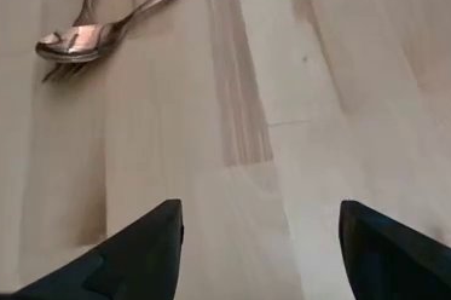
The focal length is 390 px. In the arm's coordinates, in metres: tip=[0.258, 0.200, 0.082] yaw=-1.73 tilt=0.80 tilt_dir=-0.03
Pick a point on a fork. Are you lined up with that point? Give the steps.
Fork: at (121, 24)
Where the gripper would land if it went straight down: (270, 260)
Error right in the image ~ -0.091 m
Error up in the image ~ 0.151 m
Image right, in the arm's axes = (cos(yaw), sin(yaw)) = (cos(-1.73), sin(-1.73)) = (-0.159, -0.987)
Image up, in the arm's axes = (-sin(yaw), cos(yaw)) = (0.987, -0.159)
Move = error right * image right + error up * image up = -0.091 * (-0.159, -0.987) + 0.151 * (0.987, -0.159) = (0.164, 0.066) m
New position = tip + move = (0.258, 0.200) + (0.164, 0.066) = (0.422, 0.266) m
Distance to move = sqrt(0.164**2 + 0.066**2) = 0.177 m
Lined up (within 0.02 m)? 0.177 >= 0.02, so no
